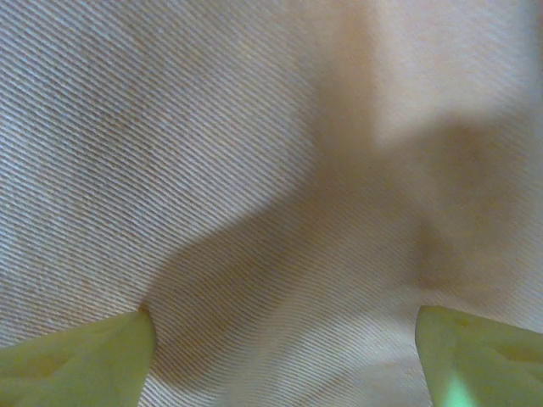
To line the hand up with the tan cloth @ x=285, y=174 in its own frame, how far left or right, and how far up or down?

Right 0.1cm, up 3.9cm.

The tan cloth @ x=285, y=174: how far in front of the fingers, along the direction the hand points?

Approx. 1.7cm.

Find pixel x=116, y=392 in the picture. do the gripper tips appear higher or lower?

Higher.

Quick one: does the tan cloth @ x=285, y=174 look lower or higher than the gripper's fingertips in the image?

Higher.

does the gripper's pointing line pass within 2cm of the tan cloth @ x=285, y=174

no

